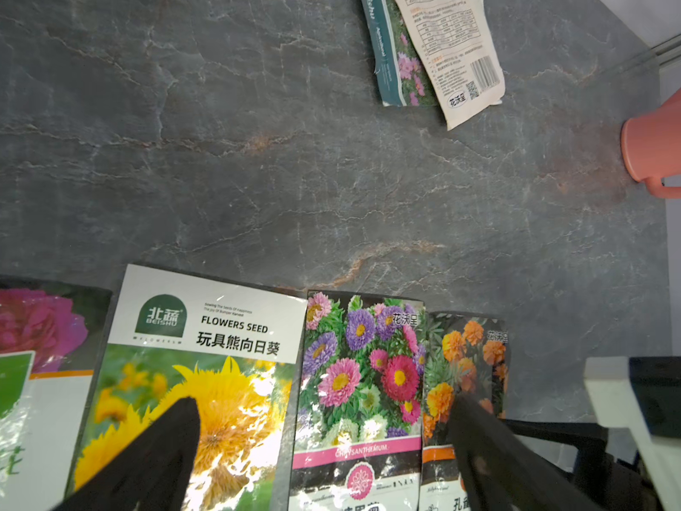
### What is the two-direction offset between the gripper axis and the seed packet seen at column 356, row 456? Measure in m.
0.029 to the right; 0.143 down

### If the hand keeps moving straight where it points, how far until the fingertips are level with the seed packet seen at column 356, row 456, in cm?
6.8

